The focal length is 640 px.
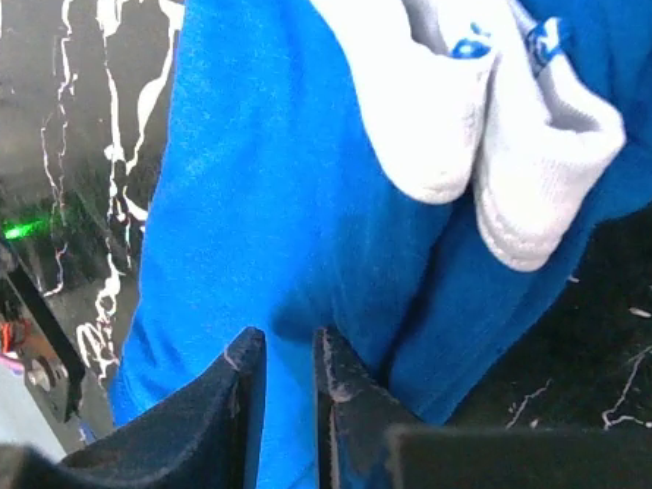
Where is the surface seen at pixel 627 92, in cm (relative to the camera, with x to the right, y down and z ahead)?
(3.5, -1.7, 7.3)

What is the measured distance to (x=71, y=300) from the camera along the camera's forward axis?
0.954ft

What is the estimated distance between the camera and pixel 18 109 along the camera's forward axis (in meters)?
0.26

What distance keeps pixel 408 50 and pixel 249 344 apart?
76 millimetres

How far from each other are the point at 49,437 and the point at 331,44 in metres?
0.40

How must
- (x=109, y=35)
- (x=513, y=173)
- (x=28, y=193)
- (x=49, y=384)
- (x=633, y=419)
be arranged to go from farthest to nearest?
(x=49, y=384) > (x=28, y=193) > (x=109, y=35) > (x=633, y=419) > (x=513, y=173)

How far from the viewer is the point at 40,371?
351mm

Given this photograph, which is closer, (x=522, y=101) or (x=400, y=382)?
(x=522, y=101)

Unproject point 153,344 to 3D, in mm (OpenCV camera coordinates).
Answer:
(-52, 31, 191)

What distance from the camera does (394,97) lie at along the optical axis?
0.08 meters

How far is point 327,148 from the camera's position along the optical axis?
123mm

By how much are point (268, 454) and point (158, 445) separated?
0.09m

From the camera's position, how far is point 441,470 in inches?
1.34

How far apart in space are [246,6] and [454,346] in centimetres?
7.5

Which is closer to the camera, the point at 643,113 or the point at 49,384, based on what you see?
the point at 643,113

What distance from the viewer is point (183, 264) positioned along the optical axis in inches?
6.56

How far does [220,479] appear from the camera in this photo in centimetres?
9.6

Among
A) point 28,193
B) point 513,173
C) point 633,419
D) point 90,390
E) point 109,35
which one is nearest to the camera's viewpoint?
point 513,173

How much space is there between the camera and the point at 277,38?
123 mm

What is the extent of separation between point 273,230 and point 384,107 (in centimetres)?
6.4

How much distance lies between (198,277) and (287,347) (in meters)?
0.03

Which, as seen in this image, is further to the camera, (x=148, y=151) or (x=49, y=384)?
(x=49, y=384)

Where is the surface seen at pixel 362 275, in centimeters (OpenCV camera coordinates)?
(0.7, 0.6, 12.0)
